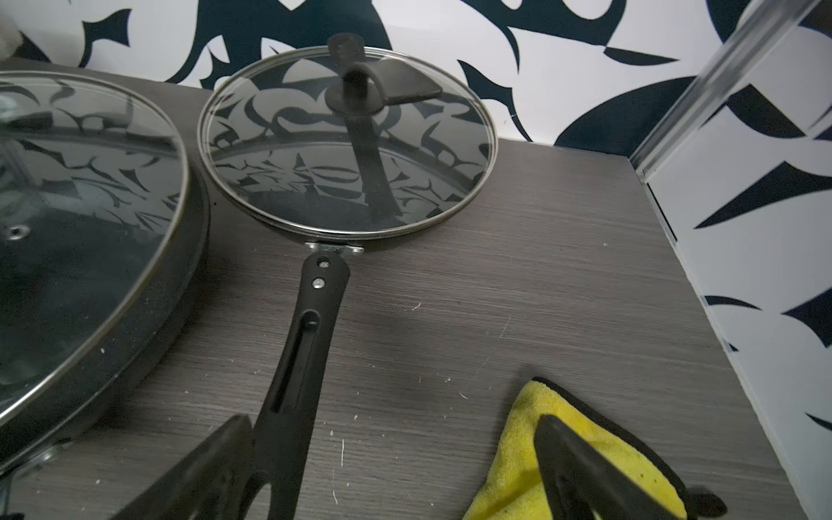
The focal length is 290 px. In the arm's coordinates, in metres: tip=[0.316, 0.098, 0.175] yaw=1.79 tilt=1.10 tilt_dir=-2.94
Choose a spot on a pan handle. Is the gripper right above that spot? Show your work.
Pan handle: at (284, 425)
Where the gripper would land: (398, 467)
Error right in the picture ≈ -0.057 m
Error up in the picture ≈ 0.008 m
Picture right, in the arm's axes = (cos(yaw), sin(yaw)) = (cos(1.79), sin(1.79)) = (-0.217, 0.976)
Picture up, in the arm's axes = (-sin(yaw), cos(yaw)) = (-0.976, -0.217)
Move = error right · picture right + error up · picture up = -0.057 · (-0.217, 0.976) + 0.008 · (-0.976, -0.217) = (0.005, -0.057) m
New position = tip + move = (0.316, 0.098) + (0.005, -0.057) = (0.321, 0.041) m
Distance to move = √(0.005² + (-0.057)²) = 0.057 m
Lined up (within 0.02 m)? 0.057 ≥ 0.02, so no
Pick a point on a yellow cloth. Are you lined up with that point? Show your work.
Yellow cloth: at (509, 497)
Where the gripper would land: (398, 467)
Error right in the picture ≈ 0.080 m
Error up in the picture ≈ -0.016 m
Picture right, in the arm's axes = (cos(yaw), sin(yaw)) = (cos(1.79), sin(1.79)) = (-0.217, 0.976)
Picture up, in the arm's axes = (-sin(yaw), cos(yaw)) = (-0.976, -0.217)
Move = error right · picture right + error up · picture up = 0.080 · (-0.217, 0.976) + (-0.016) · (-0.976, -0.217) = (-0.002, 0.082) m
New position = tip + move = (0.316, 0.098) + (-0.002, 0.082) = (0.314, 0.180) m
Distance to move = √((-0.002)² + 0.082²) = 0.082 m
Lined up (within 0.02 m)? 0.082 ≥ 0.02, so no
